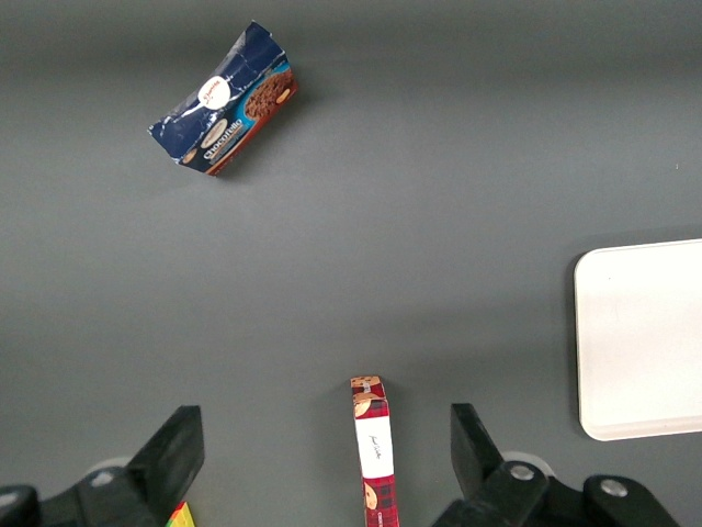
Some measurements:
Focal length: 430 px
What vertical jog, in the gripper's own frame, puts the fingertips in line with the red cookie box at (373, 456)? In the gripper's frame, the vertical correction needed to align with the red cookie box at (373, 456) is 22.6 cm down.
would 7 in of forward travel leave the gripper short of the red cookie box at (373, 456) Yes.
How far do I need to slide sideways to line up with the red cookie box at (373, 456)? Roughly 3.7 cm right for the red cookie box at (373, 456).
